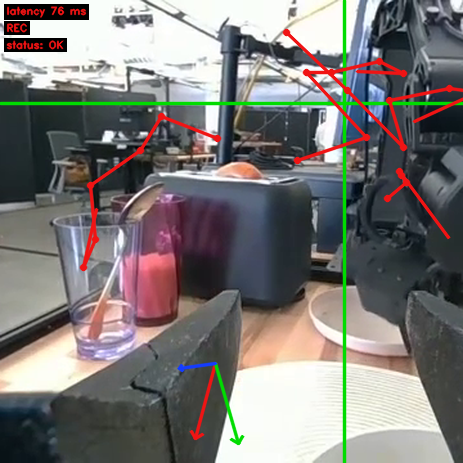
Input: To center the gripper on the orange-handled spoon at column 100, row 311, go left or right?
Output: left
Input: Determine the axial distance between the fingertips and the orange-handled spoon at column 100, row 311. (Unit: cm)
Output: 28.8
